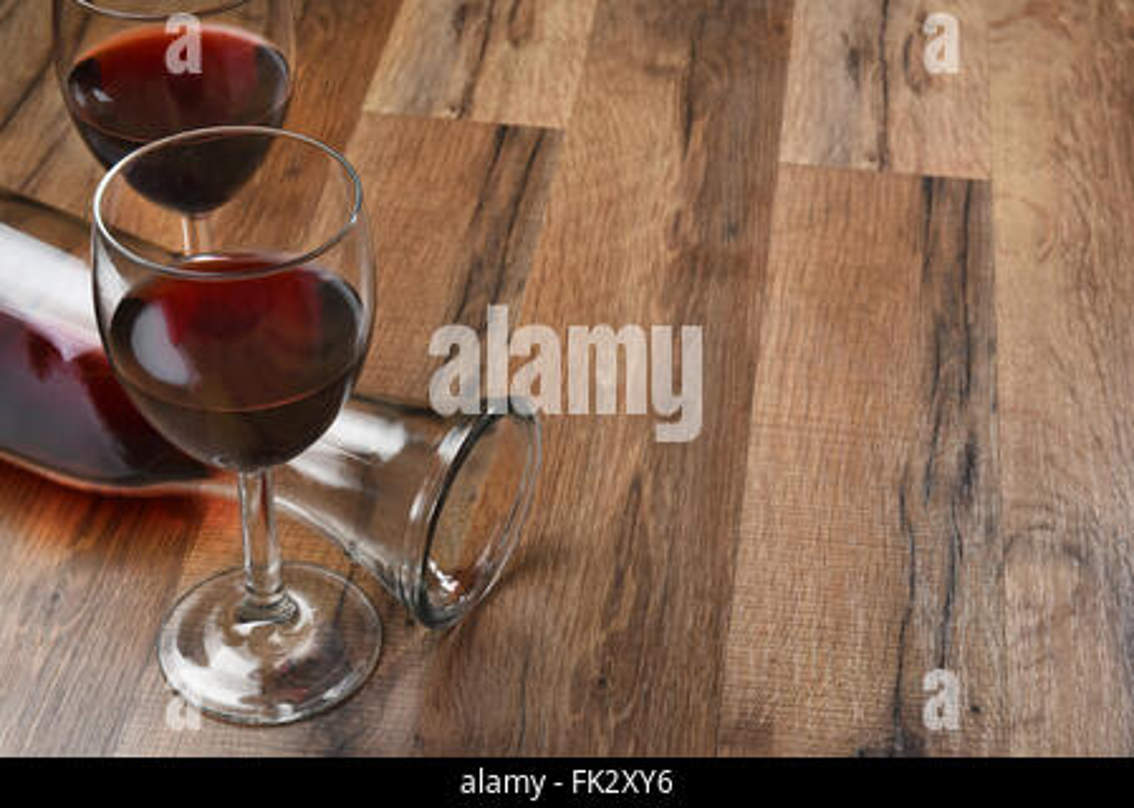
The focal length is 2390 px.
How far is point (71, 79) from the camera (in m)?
0.679
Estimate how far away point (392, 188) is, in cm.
83.4
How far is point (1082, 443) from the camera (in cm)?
75.4
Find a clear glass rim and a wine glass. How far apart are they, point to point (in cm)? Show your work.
Clear glass rim: pixel (220, 135), depth: about 61.9 cm
Wine glass: pixel (246, 395), depth: about 59.6 cm
Gap in the image plane: about 6.8 cm
Depth gap = 61.9 - 59.6 = 2.3 cm
Straight-line distance = sqrt(gap in the image plane^2 + depth gap^2) = sqrt(6.8^2 + 2.3^2) = 7.2 cm
